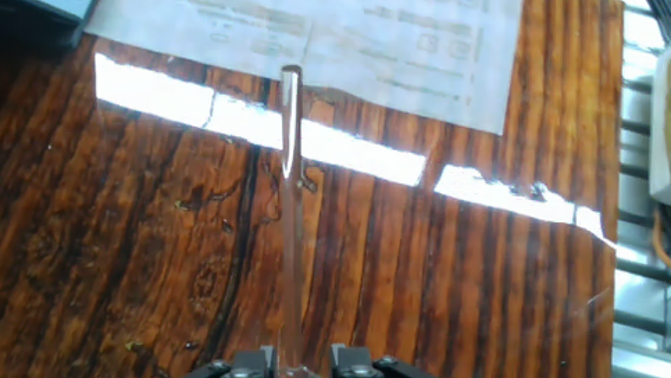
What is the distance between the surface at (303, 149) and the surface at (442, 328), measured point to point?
~6.5 in
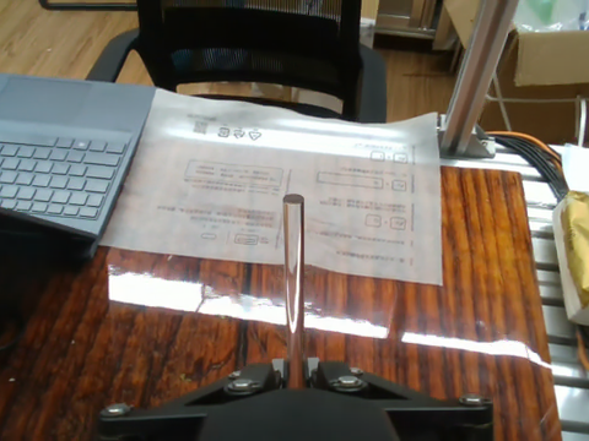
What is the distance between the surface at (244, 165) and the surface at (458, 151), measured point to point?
~9.6 in
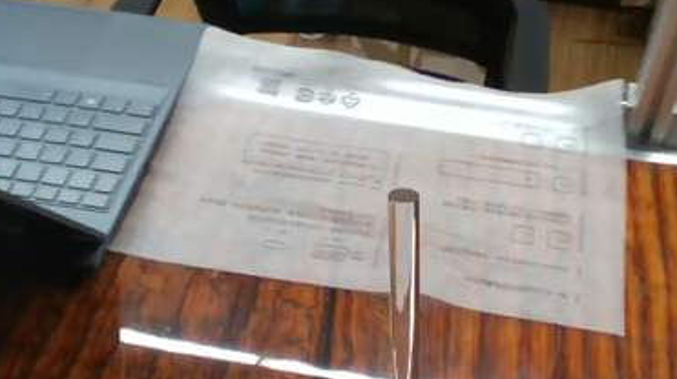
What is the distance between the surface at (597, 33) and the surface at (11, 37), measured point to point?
~62.8 in
